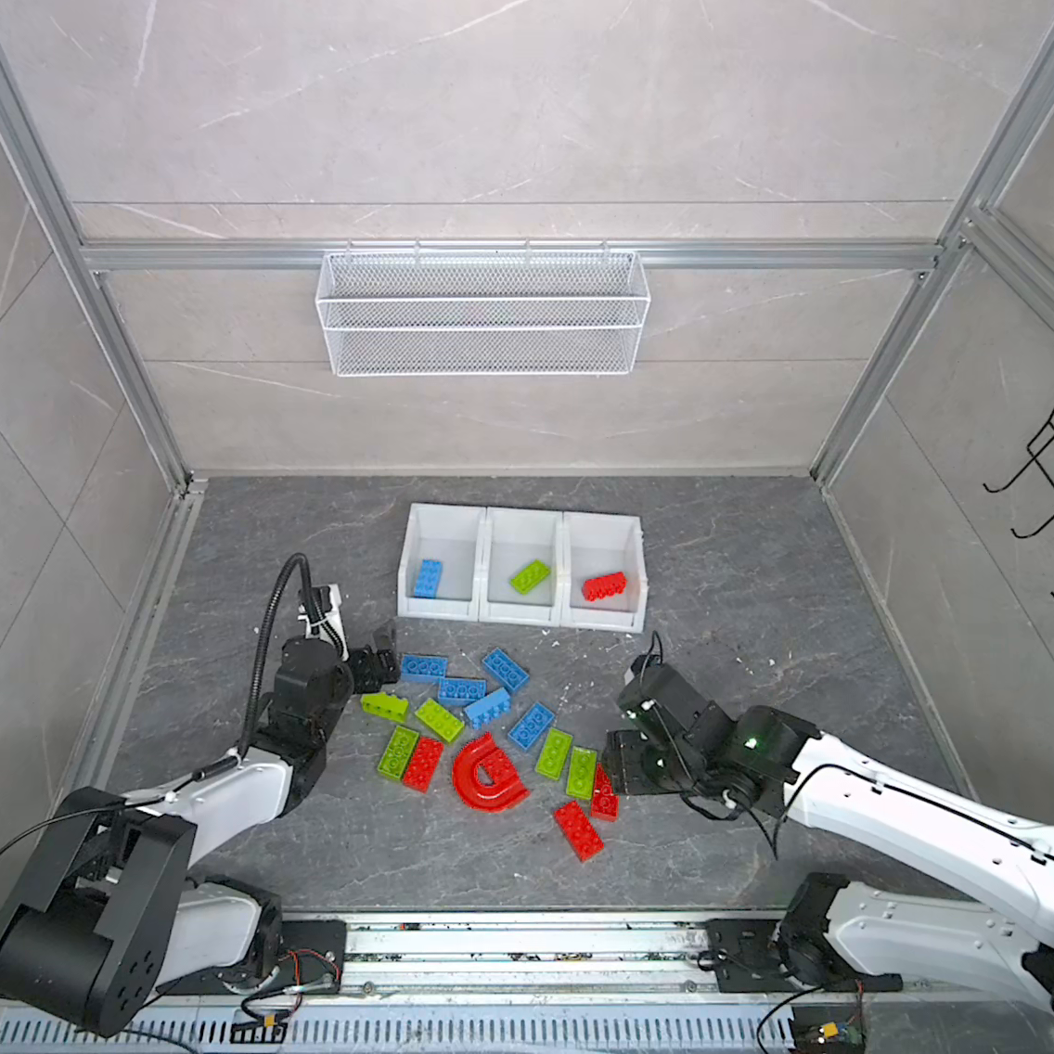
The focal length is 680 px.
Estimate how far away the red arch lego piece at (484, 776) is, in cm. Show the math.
Actual size ≈ 9.9 cm
Endpoints: (462, 743), (506, 810)
Size in pixels = √((506 − 462)² + (810 − 743)²) = 80 px
Distance from the camera = focal length × actual size / size in pixels = 680 × 9.9 / 80 = 84.2 cm
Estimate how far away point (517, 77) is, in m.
0.779
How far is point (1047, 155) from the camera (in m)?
0.816
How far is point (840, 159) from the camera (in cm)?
85.9
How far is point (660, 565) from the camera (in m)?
1.108
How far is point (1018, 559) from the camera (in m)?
0.852
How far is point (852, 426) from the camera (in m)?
1.160
